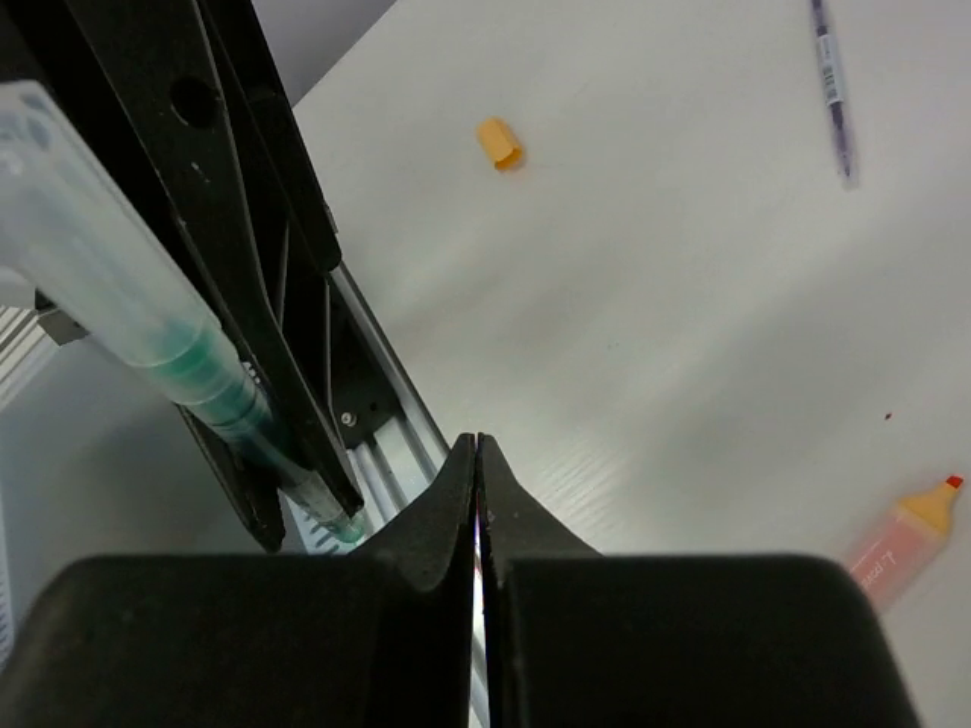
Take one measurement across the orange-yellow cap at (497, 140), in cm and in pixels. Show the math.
Actual span ≈ 4.5 cm
Opposite edges: (484, 119), (516, 169)
Apparent span = √((516 − 484)² + (169 − 119)²) = 59 px
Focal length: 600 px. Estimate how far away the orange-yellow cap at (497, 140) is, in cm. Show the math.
Distance = focal length × actual span / apparent span = 600 × 4.5 / 59 = 45.8 cm
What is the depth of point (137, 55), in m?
0.10
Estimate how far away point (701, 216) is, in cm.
36.1
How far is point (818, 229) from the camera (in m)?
0.33
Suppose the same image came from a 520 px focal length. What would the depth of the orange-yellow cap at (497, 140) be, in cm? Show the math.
Distance = focal length × actual span / apparent span = 520 × 4.5 / 59 = 39.7 cm
